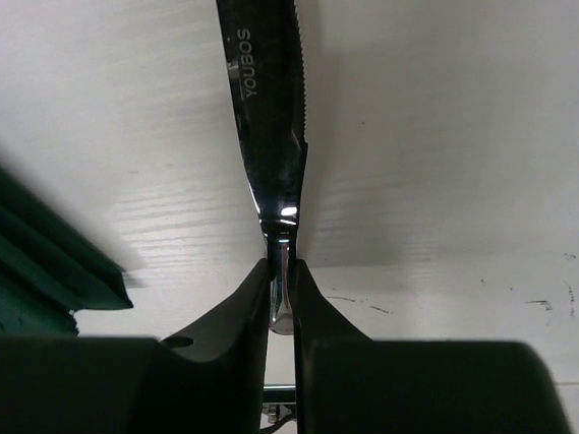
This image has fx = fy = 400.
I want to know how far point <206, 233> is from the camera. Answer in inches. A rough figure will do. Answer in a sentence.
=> That's 5 in.
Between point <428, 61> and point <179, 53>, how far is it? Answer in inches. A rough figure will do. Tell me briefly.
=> About 2 in, straight-line.
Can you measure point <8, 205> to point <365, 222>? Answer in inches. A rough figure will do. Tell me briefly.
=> About 4 in, straight-line.
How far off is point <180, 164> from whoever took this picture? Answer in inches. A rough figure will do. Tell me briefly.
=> 4 in or so.
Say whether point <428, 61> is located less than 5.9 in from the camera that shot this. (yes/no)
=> Yes.
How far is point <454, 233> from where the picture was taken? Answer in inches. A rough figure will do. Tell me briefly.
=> Depth: 5 in.
